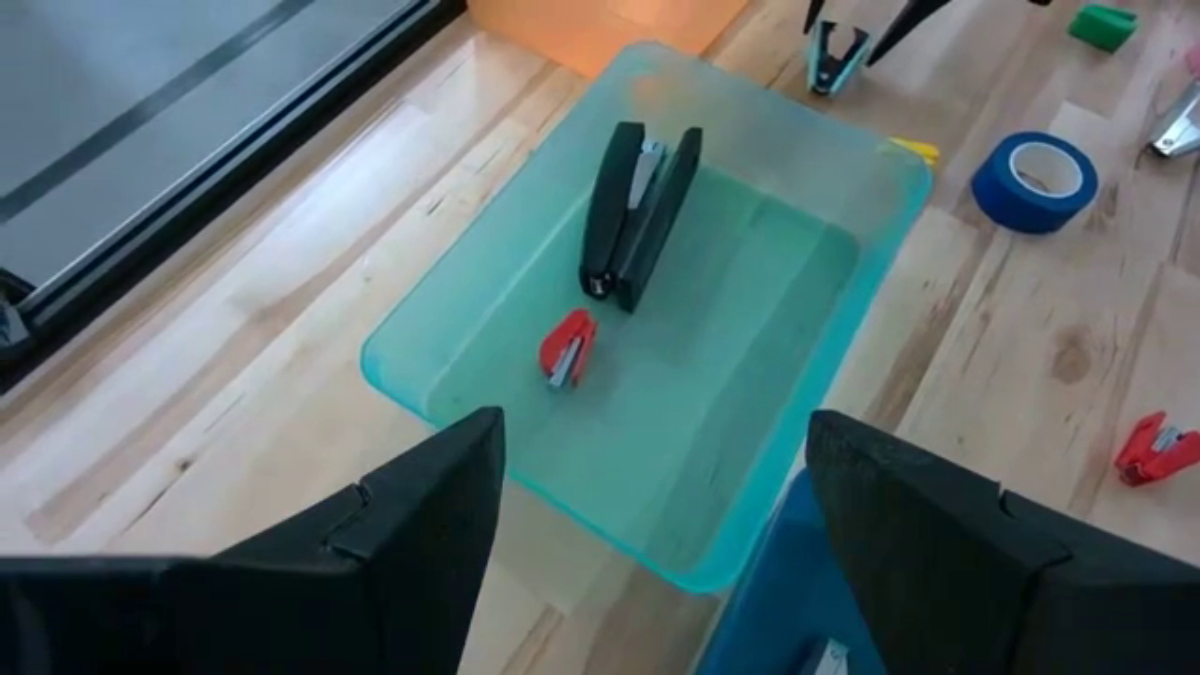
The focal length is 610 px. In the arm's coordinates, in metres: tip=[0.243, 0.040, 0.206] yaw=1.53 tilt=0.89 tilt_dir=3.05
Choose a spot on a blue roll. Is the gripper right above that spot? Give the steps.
Blue roll: at (1035, 184)
Spot straight below the gripper: (600, 608)
Error right in the image ≈ 0.266 m
Error up in the image ≈ 0.233 m
Image right, in the arm's axes = (cos(yaw), sin(yaw)) = (cos(1.53), sin(1.53)) = (0.041, 0.999)
Image up, in the arm's axes = (-sin(yaw), cos(yaw)) = (-0.999, 0.041)
Move = error right × image right + error up × image up = 0.266 × (0.041, 0.999) + 0.233 × (-0.999, 0.041) = (-0.222, 0.275) m
Target = tip + move = (0.243, 0.040) + (-0.222, 0.275) = (0.021, 0.315) m
Distance to move = √((-0.222)² + 0.275²) = 0.353 m
Lined up (within 0.02 m)? 0.353 ≥ 0.02, so no
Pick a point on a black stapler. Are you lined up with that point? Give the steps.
Black stapler: at (640, 194)
Spot straight below the gripper: (600, 608)
Error right in the image ≈ 0.021 m
Error up in the image ≈ 0.221 m
Image right, in the arm's axes = (cos(yaw), sin(yaw)) = (cos(1.53), sin(1.53)) = (0.041, 0.999)
Image up, in the arm's axes = (-sin(yaw), cos(yaw)) = (-0.999, 0.041)
Move = error right × image right + error up × image up = 0.021 × (0.041, 0.999) + 0.221 × (-0.999, 0.041) = (-0.220, 0.030) m
Target = tip + move = (0.243, 0.040) + (-0.220, 0.030) = (0.023, 0.070) m
Distance to move = √((-0.220)² + 0.030²) = 0.222 m
Lined up (within 0.02 m)? 0.222 ≥ 0.02, so no
